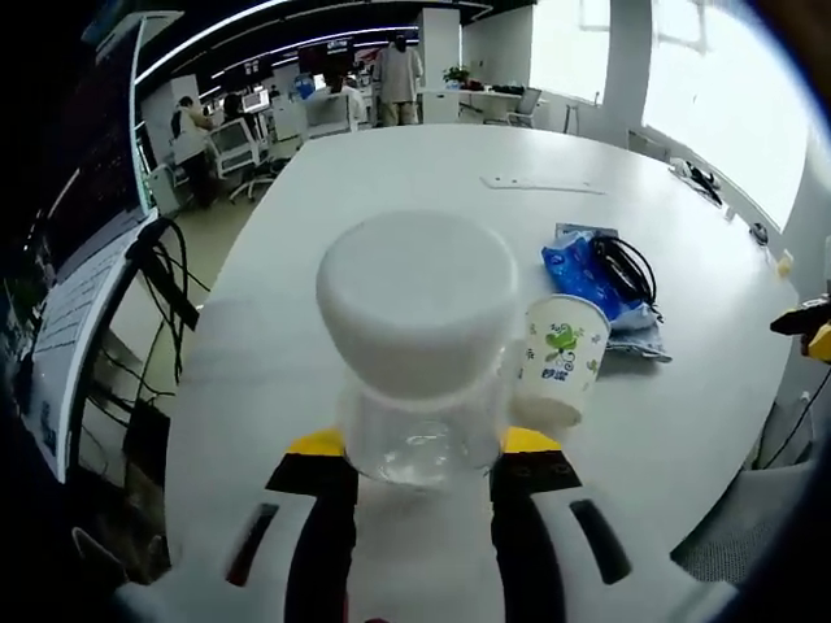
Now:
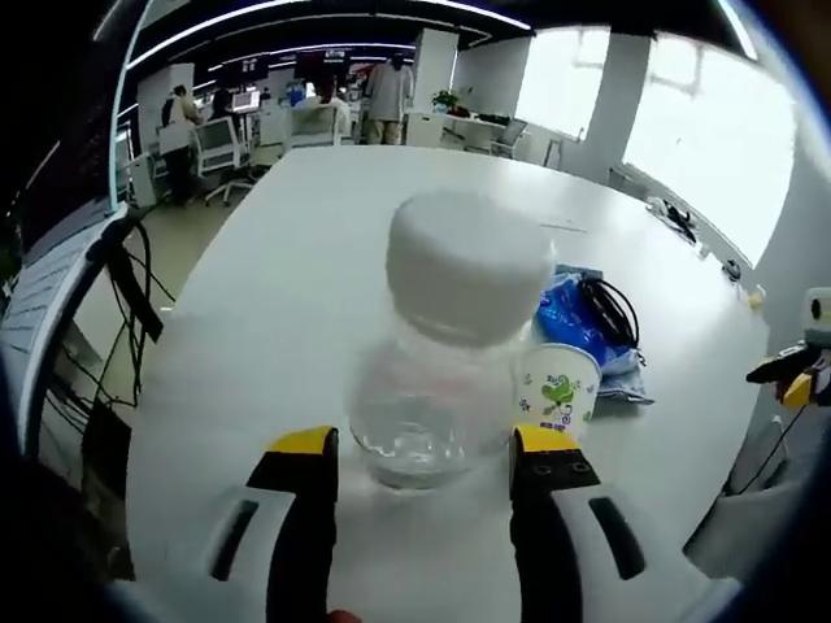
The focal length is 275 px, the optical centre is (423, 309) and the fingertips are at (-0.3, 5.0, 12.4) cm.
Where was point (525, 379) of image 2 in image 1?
[530, 330]
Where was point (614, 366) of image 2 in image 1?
[627, 320]
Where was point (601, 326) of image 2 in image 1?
[616, 283]
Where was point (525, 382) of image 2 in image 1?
[530, 332]
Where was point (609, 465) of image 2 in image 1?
[619, 423]
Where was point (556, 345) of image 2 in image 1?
[561, 296]
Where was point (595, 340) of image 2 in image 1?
[608, 296]
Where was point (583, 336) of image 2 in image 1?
[596, 292]
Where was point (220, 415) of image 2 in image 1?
[254, 402]
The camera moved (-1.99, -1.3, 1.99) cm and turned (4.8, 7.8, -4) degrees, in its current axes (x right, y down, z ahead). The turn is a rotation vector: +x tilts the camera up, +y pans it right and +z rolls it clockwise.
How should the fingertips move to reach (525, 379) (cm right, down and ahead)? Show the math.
In image 1: (530, 330)
Lens distortion: small
Corrected for the turn = (530, 330) rotated by (-4.8, -7.8, 4) degrees = (487, 358)
Disparity in x = 487 - 525 = -38 px
Pixels from centre = 487 - 423 = 64 px
Depth = (focal length * move right - pixels from centre * move ahead) / disparity = (275 * (-1.99) - 64 * 1.99) / (-38) = (-547.25 - 127.36) / (-38) = -674.61 / (-38) = 17.8 cm
Right of the camera: about 7.1 cm
Down from the camera: about 4.9 cm
Offset = (right, down, depth) - fingertips = (7.1, 4.9, 17.8) - (-0.3, 5.0, 12.4) = (7.4, -0.1, 5.4) cm
Between the fingers? no
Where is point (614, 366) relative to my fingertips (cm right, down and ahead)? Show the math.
In image 1: (627, 320)
Lens distortion: large, but it has little effect on this depth
Corrected for the turn = (627, 320) rotated by (-4.8, -7.8, 4) degrees = (574, 353)
Disparity in x = 574 - 614 = -40 px
Pixels from centre = 574 - 423 = 151 px
Depth = (focal length * move right - pixels from centre * move ahead) / disparity = (275 * (-1.99) - 151 * 1.99) / (-40) = (-547.25 - 300.49) / (-40) = -847.74 / (-40) = 21.2 cm
Right of the camera: about 18.3 cm
Down from the camera: about 5.5 cm
Offset = (right, down, depth) - fingertips = (18.3, 5.5, 21.2) - (-0.3, 5.0, 12.4) = (18.6, 0.5, 8.8) cm
Between the fingers? no
